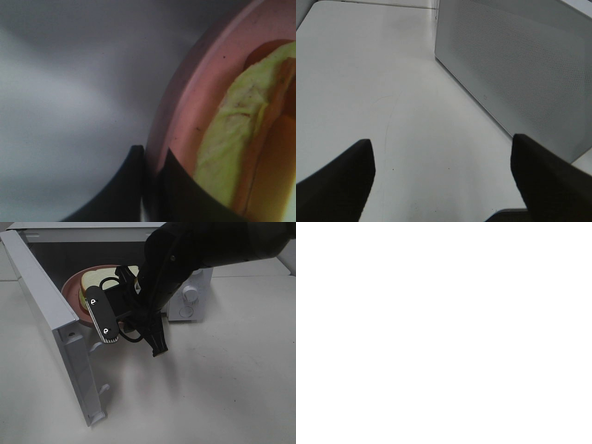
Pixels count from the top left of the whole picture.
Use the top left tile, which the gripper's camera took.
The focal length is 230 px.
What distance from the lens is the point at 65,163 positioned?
23.0 centimetres

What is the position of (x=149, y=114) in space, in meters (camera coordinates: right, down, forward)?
(0.002, 0.014, 0.267)

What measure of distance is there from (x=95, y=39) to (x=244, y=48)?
5.73 inches

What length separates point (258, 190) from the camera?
111 millimetres

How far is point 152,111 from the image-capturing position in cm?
26.8

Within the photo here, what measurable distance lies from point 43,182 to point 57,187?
1.5 centimetres

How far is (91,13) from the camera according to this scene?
212 millimetres

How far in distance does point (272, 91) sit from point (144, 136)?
0.176m

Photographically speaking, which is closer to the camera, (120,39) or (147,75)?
(120,39)

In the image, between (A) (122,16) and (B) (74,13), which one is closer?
(B) (74,13)

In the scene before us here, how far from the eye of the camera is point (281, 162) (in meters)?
0.105

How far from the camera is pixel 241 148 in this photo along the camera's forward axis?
11.8 centimetres

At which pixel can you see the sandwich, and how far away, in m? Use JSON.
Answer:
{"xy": [231, 144], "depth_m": 0.120}

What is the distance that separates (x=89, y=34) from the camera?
0.215m

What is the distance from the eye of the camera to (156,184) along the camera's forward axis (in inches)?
3.75

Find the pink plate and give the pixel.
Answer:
(185, 97)

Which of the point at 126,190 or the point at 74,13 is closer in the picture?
the point at 126,190

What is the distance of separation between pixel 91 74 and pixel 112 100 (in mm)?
35

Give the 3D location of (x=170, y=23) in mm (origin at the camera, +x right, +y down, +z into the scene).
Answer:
(25, -87, 255)
